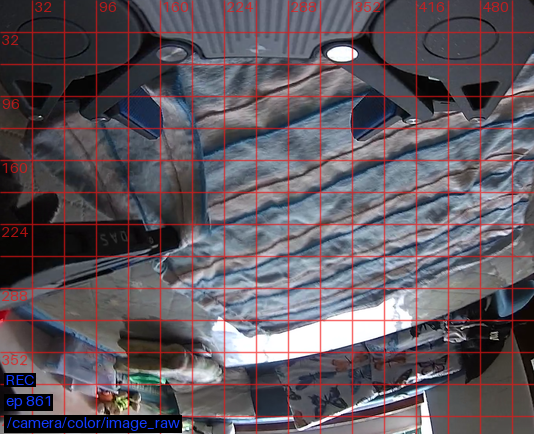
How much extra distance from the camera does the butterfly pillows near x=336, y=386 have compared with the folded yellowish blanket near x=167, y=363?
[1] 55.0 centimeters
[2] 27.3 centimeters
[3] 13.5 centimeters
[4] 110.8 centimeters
4
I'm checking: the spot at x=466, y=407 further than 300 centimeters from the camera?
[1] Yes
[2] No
2
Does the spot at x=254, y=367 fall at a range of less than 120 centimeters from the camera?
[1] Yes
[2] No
2
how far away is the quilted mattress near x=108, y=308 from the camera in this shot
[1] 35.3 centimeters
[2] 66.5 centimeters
1
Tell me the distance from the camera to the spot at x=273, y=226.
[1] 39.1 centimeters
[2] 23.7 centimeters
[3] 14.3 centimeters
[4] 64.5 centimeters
2
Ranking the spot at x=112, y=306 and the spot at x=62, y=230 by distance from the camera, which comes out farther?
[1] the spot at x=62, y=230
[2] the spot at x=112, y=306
2
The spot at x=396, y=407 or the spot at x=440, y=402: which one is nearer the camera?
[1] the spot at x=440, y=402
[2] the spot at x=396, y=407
1
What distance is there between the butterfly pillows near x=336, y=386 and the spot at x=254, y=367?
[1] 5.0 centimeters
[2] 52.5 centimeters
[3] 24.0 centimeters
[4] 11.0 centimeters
2
